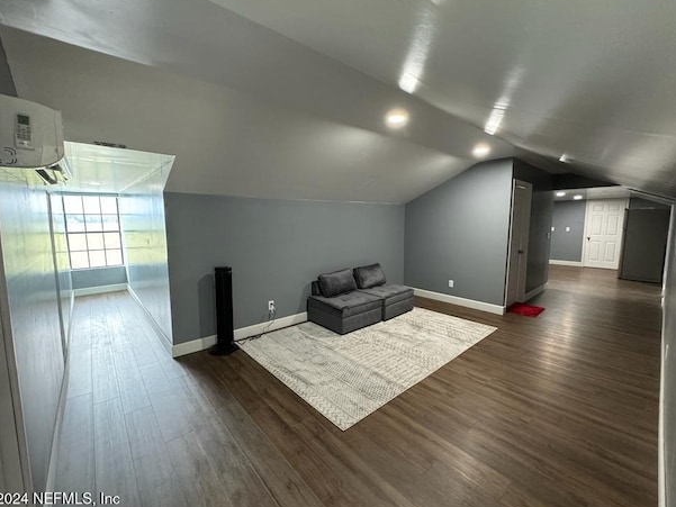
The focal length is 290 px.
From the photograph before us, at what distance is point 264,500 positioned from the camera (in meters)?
1.60

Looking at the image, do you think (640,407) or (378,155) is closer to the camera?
(640,407)

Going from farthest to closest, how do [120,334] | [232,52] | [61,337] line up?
[120,334]
[61,337]
[232,52]

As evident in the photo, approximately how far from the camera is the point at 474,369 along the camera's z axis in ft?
9.66

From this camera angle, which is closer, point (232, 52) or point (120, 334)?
point (232, 52)

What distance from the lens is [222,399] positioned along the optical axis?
2.48 metres

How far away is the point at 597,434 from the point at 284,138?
3.43 m

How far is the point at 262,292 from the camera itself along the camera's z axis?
3858 mm

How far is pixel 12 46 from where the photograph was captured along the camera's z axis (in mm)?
1402

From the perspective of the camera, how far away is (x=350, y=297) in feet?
13.8

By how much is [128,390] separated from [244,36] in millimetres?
2982

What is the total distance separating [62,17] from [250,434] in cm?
248

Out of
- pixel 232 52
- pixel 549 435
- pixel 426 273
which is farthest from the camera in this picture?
pixel 426 273

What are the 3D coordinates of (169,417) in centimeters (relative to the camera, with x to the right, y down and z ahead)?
(-132, 128, 228)

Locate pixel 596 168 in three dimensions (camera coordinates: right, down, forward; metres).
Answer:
(2.90, -0.96, 3.20)

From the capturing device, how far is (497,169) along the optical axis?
443 centimetres

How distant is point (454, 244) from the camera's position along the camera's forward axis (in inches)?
198

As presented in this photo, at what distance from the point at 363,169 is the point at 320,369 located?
250cm

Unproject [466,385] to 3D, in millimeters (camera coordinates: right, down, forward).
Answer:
(1195, 1222, 2677)

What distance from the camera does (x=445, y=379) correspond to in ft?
9.08

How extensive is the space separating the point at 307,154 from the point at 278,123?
646 millimetres

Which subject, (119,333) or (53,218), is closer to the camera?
(53,218)

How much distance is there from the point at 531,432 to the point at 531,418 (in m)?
0.17
